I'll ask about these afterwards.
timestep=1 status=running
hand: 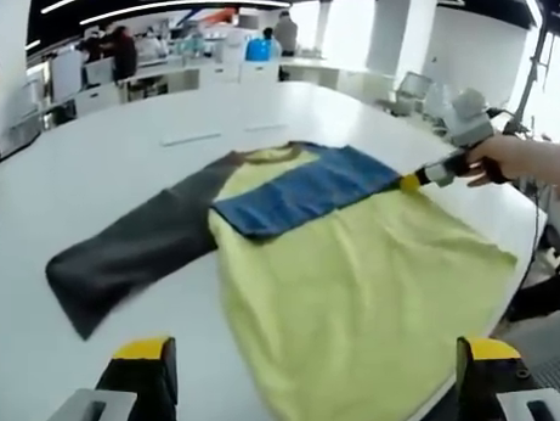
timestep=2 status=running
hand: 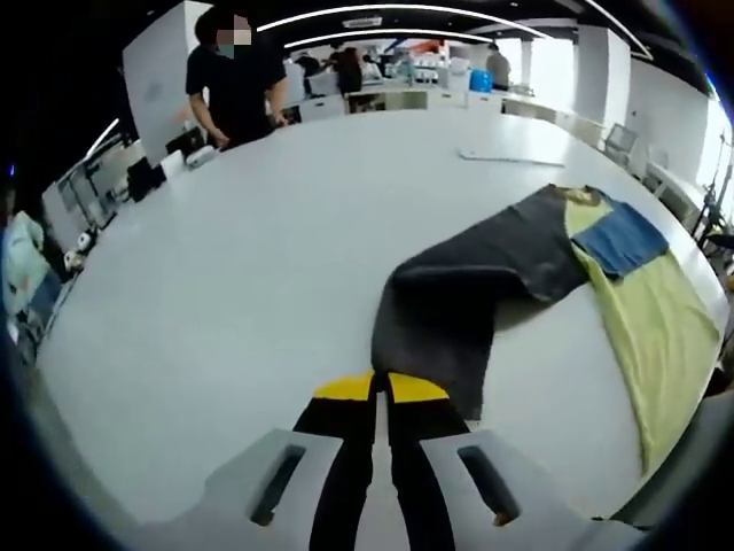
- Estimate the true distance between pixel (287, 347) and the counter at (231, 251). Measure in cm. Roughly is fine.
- Estimated: 19 cm.
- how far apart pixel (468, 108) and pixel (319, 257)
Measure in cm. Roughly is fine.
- Best guess: 243 cm.
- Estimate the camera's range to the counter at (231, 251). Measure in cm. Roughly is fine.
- About 30 cm from the camera.
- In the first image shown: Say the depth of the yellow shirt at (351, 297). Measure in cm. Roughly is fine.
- Somewhere near 20 cm.
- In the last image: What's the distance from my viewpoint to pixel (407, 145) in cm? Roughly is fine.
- I'd say 49 cm.
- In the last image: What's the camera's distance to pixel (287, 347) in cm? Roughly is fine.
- Depth: 20 cm.
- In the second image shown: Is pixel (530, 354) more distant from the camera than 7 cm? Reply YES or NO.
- YES.
